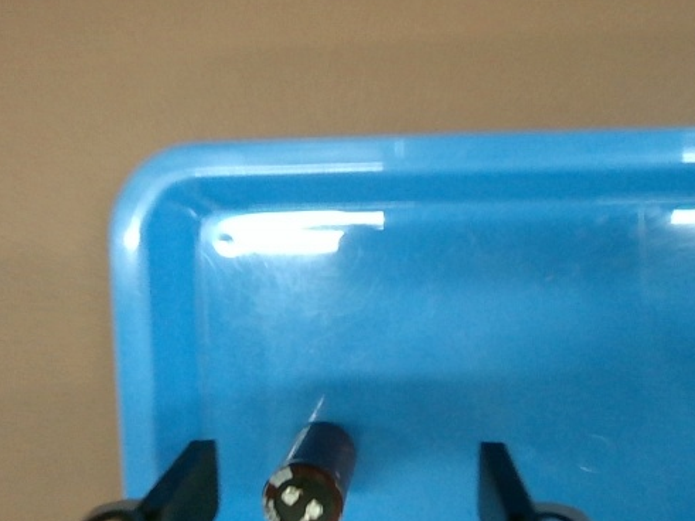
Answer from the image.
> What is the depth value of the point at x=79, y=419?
10.0 in
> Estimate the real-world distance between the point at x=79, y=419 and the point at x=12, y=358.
1.6 in
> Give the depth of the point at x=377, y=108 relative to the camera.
9.1 in
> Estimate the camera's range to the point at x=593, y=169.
7.3 in
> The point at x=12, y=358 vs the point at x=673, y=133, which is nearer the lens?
The point at x=673, y=133
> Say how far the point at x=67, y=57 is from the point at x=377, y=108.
5.4 in
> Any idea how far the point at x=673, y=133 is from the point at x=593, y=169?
1.1 in
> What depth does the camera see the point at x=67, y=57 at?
9.7 in
